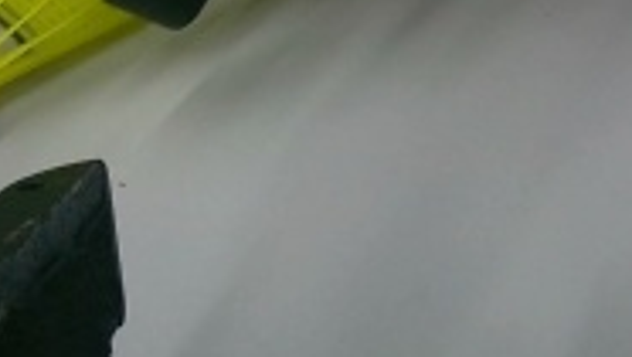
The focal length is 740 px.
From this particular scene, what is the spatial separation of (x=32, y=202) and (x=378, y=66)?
0.14 m

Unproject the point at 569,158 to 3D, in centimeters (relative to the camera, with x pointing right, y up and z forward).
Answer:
(6.1, 0.5, 17.4)

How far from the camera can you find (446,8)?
228 mm

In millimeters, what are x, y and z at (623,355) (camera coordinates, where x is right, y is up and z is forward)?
(59, -34, 136)

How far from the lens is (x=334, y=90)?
213mm

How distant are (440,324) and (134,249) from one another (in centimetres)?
8.0

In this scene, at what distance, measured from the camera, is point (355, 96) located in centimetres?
20.9

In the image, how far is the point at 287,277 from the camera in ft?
0.55

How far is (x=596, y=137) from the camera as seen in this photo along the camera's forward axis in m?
0.18

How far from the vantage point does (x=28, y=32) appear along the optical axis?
9.24 inches

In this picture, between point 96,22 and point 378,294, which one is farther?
point 96,22

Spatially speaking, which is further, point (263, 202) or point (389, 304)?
point (263, 202)

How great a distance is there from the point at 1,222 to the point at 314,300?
0.285ft

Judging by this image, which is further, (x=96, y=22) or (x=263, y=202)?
(x=96, y=22)

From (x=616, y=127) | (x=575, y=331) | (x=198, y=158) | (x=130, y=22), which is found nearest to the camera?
(x=575, y=331)

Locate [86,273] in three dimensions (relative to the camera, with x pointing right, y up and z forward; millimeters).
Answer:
(-29, -12, 94)

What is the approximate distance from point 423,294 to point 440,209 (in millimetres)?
25

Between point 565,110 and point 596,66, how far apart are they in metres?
0.02

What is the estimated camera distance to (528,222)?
0.536 ft

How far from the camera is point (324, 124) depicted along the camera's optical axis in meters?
0.20

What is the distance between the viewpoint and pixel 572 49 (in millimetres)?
202

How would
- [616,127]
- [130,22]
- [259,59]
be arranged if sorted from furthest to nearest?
[130,22] > [259,59] > [616,127]

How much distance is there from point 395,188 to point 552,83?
0.05m
